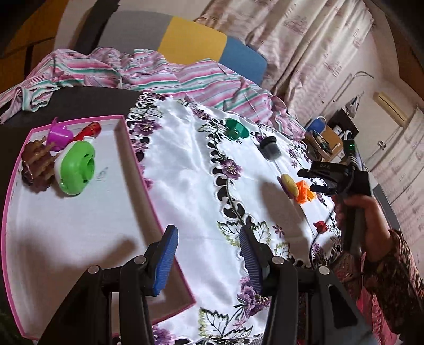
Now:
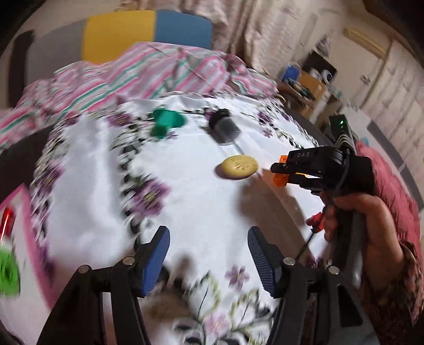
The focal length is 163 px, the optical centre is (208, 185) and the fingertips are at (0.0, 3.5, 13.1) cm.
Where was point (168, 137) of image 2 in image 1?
[236, 141]
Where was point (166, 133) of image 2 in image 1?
[236, 137]
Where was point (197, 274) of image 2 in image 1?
[258, 219]
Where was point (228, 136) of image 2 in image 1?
[272, 155]
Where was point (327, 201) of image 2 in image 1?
[337, 201]
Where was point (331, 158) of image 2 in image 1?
[342, 173]
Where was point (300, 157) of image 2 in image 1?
[322, 168]
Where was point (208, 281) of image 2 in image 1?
[264, 225]
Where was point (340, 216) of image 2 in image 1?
[347, 211]
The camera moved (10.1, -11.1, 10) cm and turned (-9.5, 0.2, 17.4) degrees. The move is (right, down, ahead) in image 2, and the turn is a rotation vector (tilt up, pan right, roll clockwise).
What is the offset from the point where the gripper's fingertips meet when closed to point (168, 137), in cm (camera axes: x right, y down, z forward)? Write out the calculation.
Match in image 1: (236, 141)
Lens distortion: too large to triangulate
Estimated depth ≈ 29.4 cm
Right of the camera ≈ -7.6 cm
Down from the camera ≈ -9.1 cm
From the fingertips = (right, down, depth) - fingertips = (-7.6, -9.1, 29.4) - (0.0, 3.5, 13.1) = (-7.6, -12.6, 16.3) cm
Between the fingers? no
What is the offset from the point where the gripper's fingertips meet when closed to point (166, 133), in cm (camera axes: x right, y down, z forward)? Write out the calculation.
Match in image 1: (236, 137)
Lens distortion: too large to triangulate
Estimated depth ≈ 28.1 cm
Right of the camera ≈ -7.8 cm
Down from the camera ≈ -9.5 cm
From the fingertips = (right, down, depth) - fingertips = (-7.8, -9.5, 28.1) - (0.0, 3.5, 13.1) = (-7.8, -13.0, 15.0) cm
Between the fingers? no
